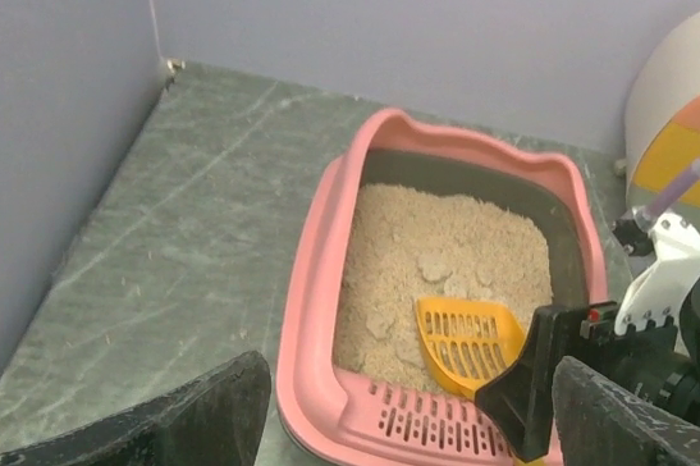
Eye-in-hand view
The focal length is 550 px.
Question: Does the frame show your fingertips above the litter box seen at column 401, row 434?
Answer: Yes.

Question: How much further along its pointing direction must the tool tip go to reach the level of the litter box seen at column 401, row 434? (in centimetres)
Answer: The litter box seen at column 401, row 434: 9.2 centimetres.

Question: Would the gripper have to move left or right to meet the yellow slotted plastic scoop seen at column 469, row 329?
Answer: I'd say right.

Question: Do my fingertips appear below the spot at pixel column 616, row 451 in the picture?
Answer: No.

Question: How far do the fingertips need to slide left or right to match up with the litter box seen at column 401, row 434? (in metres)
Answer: Close to 0.017 metres to the left.

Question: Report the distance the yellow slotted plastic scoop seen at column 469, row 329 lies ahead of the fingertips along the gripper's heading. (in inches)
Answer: Still 8.8 inches.

